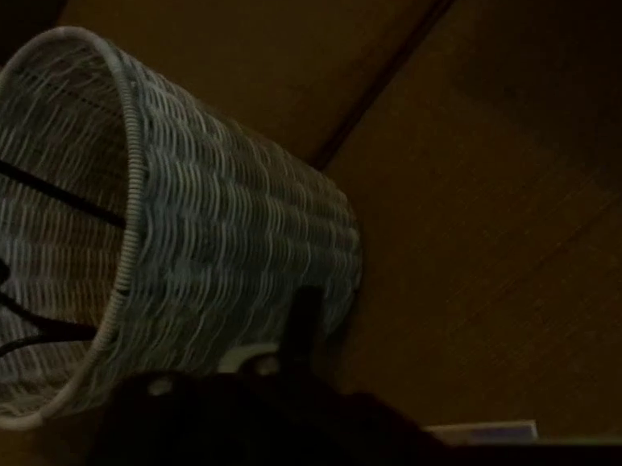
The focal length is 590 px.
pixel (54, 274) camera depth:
59.8 cm
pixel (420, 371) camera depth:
52.5 cm
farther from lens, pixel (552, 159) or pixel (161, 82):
pixel (552, 159)
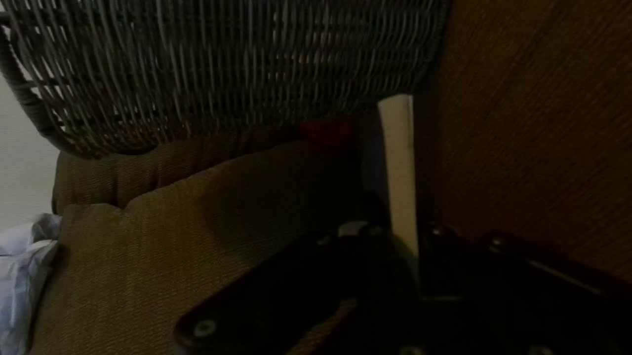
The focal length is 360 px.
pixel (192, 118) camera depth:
25.3 cm
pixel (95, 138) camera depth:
24.6 cm
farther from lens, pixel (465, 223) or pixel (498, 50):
pixel (465, 223)
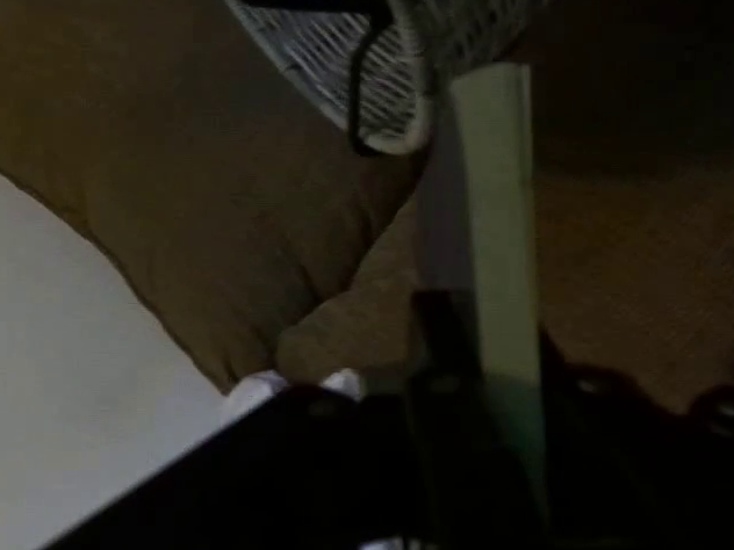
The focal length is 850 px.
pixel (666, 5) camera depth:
52.3 cm
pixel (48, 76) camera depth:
89.5 cm
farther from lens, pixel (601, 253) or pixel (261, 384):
pixel (261, 384)
